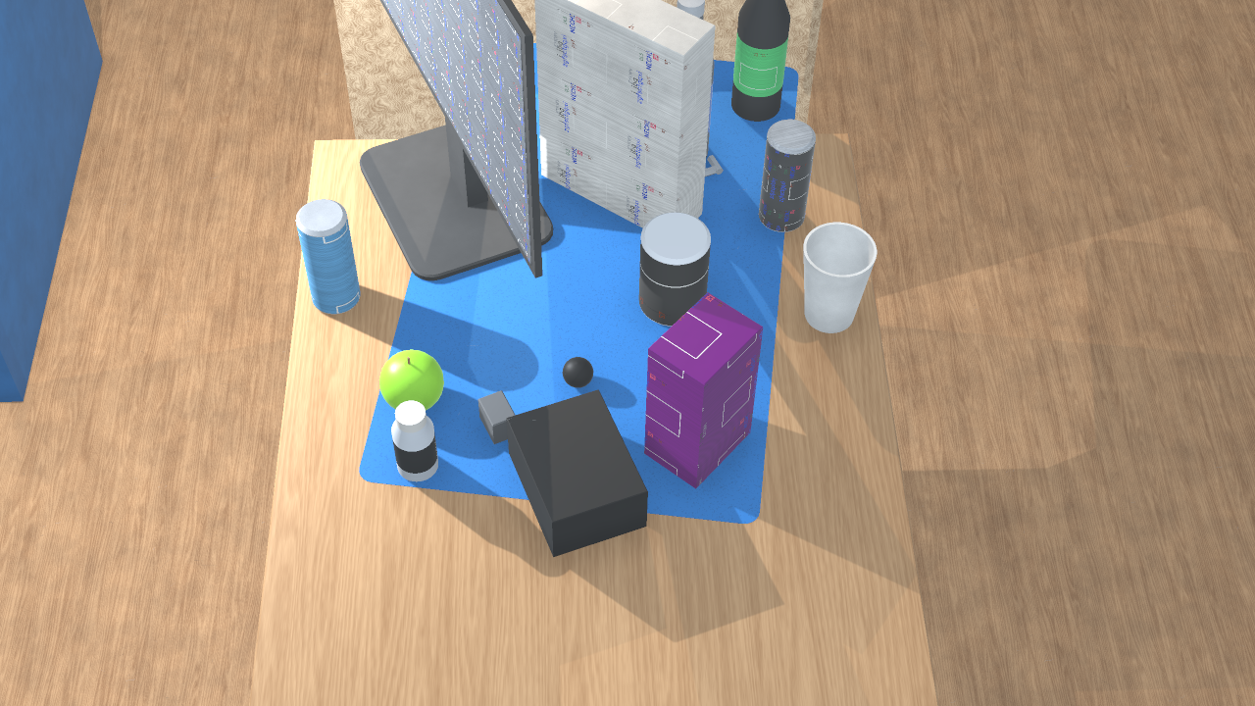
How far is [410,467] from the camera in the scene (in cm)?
170.2

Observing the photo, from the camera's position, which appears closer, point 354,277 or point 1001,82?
point 354,277

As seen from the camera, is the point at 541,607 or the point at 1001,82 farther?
the point at 1001,82

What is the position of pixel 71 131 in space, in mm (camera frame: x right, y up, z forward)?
(-989, 393, 3016)

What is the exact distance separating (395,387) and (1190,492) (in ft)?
4.80

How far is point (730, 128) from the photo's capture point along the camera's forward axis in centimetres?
204.1

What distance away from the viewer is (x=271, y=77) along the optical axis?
3.21 metres

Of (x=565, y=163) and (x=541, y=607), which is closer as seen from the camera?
(x=541, y=607)

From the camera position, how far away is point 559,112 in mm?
1887

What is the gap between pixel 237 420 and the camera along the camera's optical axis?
2720 millimetres

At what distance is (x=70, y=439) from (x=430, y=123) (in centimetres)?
79.6

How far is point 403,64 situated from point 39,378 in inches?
34.56

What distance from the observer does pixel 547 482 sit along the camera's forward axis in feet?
5.40

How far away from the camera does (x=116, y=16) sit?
3.31 meters

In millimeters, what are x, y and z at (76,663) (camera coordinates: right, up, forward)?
(-795, -448, 2450)

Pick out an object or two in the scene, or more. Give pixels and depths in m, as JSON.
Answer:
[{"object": "monitor", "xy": [481, 132], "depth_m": 1.718}]

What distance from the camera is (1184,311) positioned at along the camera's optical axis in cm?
288.6

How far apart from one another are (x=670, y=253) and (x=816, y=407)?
22.4cm
